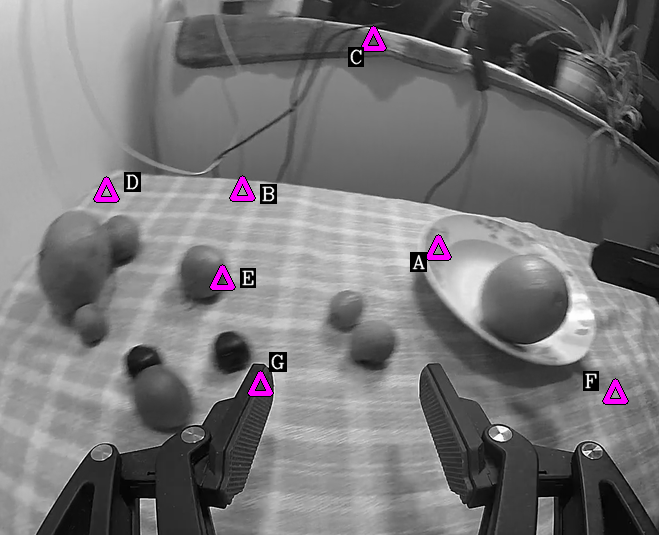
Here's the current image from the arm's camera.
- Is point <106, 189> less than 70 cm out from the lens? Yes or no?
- Yes.
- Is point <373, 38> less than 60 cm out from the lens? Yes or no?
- Yes.
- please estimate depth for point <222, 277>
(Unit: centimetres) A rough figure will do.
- 22 cm.
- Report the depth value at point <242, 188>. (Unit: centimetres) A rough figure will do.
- 34 cm.
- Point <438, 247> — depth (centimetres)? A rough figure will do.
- 27 cm.
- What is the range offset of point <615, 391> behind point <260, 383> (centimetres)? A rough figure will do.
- 9 cm.
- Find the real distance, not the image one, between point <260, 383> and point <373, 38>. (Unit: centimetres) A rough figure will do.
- 45 cm.
